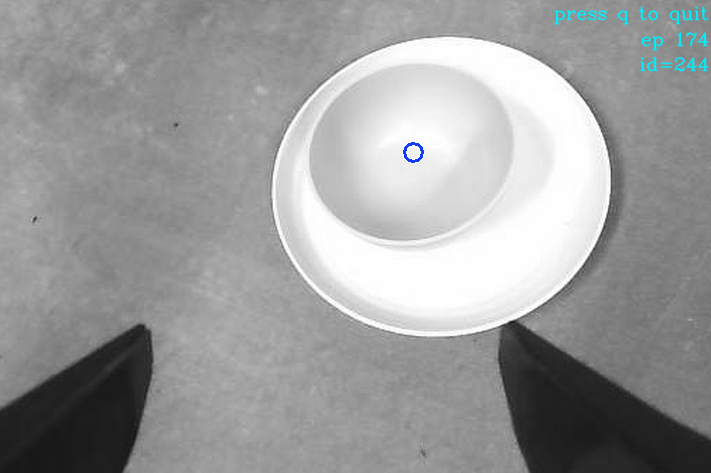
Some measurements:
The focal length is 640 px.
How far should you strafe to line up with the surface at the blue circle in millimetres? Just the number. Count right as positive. 59
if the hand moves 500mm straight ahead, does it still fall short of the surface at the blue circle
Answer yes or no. No.
